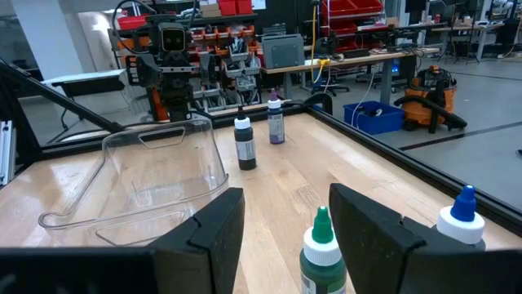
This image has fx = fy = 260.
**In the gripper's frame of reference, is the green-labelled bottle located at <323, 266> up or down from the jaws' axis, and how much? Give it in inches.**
down 3.1 inches

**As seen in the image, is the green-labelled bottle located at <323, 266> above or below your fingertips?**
below

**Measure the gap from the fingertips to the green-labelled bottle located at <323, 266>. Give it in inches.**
~3.7 inches

